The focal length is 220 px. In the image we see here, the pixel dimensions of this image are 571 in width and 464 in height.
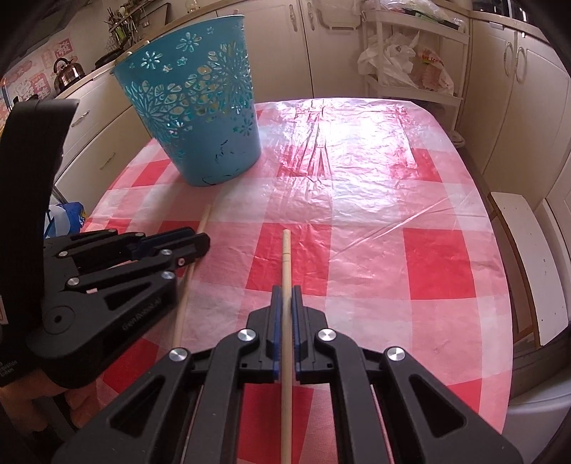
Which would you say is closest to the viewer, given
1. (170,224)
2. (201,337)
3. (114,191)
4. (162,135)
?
(201,337)

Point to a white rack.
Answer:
[416, 25]

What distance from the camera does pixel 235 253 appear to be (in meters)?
0.16

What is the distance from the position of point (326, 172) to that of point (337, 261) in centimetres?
9.4

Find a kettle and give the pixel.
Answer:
(67, 70)

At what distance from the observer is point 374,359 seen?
69 millimetres

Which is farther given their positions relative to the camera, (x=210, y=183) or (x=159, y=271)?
(x=210, y=183)

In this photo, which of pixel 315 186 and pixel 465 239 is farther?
pixel 315 186

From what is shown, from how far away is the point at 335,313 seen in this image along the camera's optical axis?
0.12 metres

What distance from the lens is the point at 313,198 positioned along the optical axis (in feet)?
0.59

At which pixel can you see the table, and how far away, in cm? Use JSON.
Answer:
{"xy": [392, 200], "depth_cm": 16.7}

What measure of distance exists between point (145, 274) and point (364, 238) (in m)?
0.14

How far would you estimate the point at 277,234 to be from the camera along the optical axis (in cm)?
16.8

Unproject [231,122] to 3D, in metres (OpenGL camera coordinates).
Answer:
(-0.049, 0.104, -0.172)

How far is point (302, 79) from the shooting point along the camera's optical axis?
815 mm

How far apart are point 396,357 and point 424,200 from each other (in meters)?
0.15

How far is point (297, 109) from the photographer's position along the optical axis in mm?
288

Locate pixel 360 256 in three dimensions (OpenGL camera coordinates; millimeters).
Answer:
(50, -12, -145)

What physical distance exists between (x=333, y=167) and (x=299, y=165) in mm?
35

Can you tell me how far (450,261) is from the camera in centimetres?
12.6
